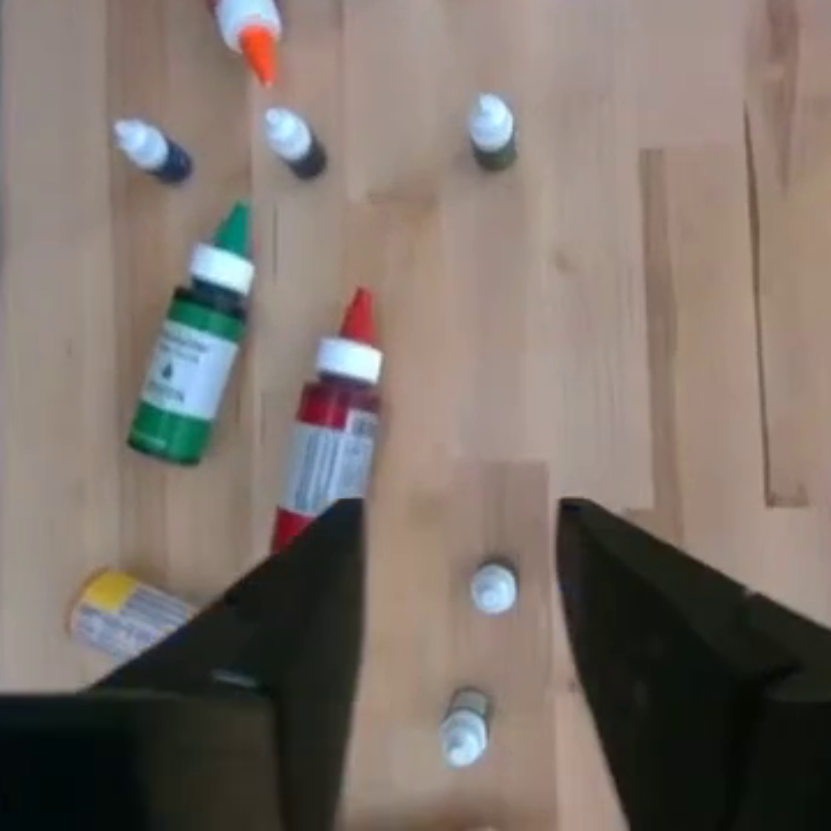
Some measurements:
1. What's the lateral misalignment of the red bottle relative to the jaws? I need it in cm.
Left 4.2 cm
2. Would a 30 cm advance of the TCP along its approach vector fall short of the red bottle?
No
